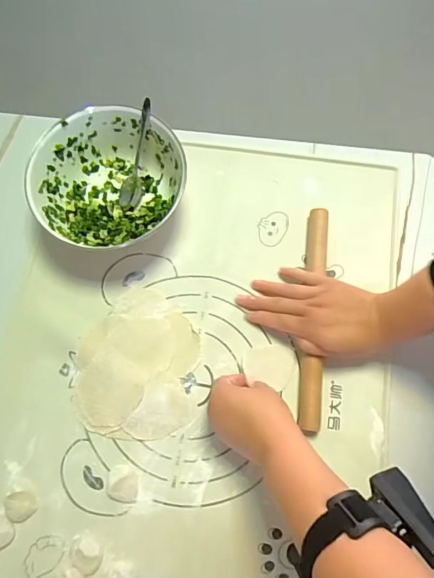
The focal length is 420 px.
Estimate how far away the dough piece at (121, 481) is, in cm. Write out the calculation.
Endpoints: (123, 464), (123, 503)
Physical size ~ 4.6 cm
Size in the image = 503 - 464 = 39 px
Depth = focal length * physical size / size in the image = 420 * 4.6 / 39 = 49.5 cm
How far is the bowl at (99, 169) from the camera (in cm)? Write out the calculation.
Endpoints: (23, 180), (186, 179)
Physical size ~ 21.8 cm
Size in the image = sqrt((186 - 23)**2 + (180 - 179)**2) = 163 px
Depth = focal length * physical size / size in the image = 420 * 21.8 / 163 = 56.2 cm
